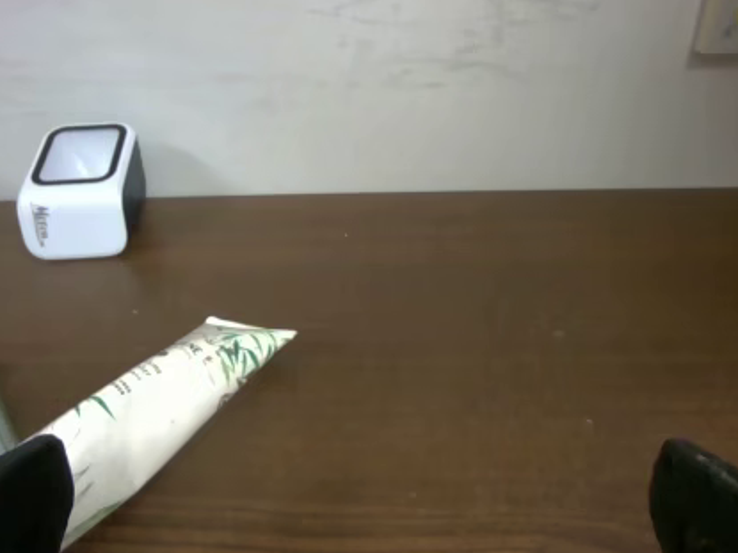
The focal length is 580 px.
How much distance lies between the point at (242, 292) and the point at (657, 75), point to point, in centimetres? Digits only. 45.0
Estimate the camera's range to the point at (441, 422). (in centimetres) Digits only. 33.7
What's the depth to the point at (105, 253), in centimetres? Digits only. 50.7
